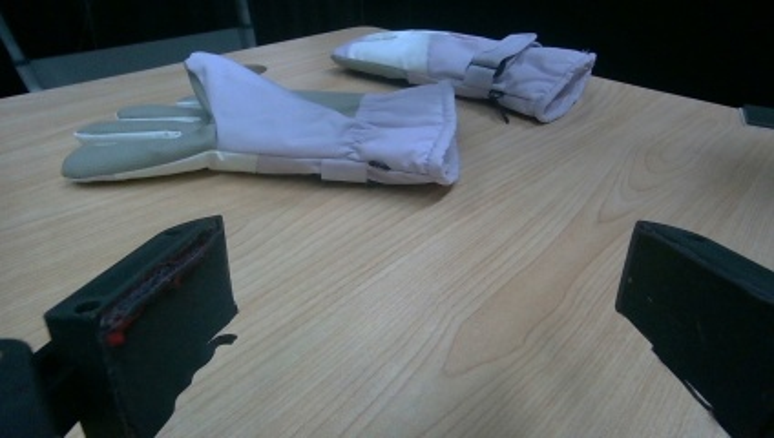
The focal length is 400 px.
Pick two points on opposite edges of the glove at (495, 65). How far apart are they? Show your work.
Real size ~ 20.6 cm
Edges: (376, 33), (580, 89)
Size in pixels = sqrt((580 - 376)**2 + (89 - 33)**2) = 212 px
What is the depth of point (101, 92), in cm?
38.6
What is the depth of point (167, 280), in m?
0.065
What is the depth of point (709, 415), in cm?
13.0
